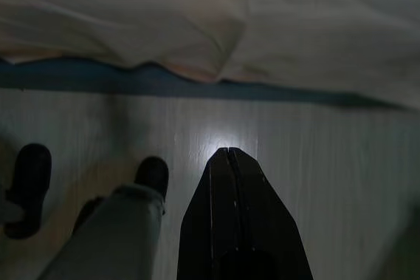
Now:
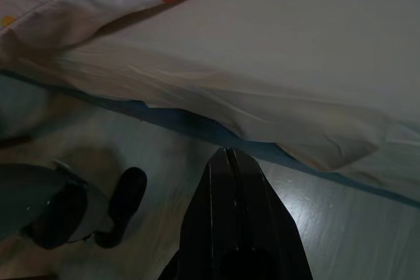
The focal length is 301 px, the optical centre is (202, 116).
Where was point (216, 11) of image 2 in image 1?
out of view
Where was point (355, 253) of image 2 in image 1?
[271, 158]
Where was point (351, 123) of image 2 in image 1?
[214, 3]
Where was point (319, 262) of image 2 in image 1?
hidden
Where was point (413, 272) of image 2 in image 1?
[318, 159]
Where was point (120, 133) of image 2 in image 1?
[2, 111]
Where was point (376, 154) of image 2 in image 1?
[248, 35]
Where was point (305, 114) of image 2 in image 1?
[165, 5]
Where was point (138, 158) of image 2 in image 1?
[33, 133]
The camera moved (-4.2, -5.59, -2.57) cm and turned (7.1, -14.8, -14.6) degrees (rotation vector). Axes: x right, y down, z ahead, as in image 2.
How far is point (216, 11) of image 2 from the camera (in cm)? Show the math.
Match in image 1: out of view, so can't triangulate
Depth by eye ≈ 28.1 cm
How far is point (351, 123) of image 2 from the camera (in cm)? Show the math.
Match in image 1: (214, 3)
Lens distortion: small
Corrected for the turn = (214, 3) rotated by (-7.1, 14.8, 14.6) degrees = (316, 55)
Disparity in y = 55 - 123 = -68 px
Pixels from centre = 55 - 116 = -61 px
Depth = (focal length × move down - pixels from centre × move ahead) / disparity = (301 × (-5.59) - (-61) × (-2.57)) / (-68) = (-1682.59 - 156.77) / (-68) = -1839.36 / (-68) = 27.0 cm
